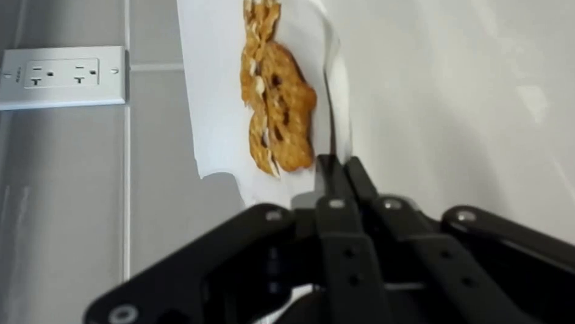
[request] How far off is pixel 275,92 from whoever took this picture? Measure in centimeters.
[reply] That's 19 cm.
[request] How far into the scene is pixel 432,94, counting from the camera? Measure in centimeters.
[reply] Roughly 31 cm from the viewpoint.
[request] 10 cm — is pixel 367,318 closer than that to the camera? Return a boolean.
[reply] true
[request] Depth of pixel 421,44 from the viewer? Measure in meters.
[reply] The camera is 0.31 m from pixel 421,44.
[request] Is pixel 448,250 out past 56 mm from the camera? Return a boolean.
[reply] true
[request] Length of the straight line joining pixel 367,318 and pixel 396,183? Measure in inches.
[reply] approx 11 in
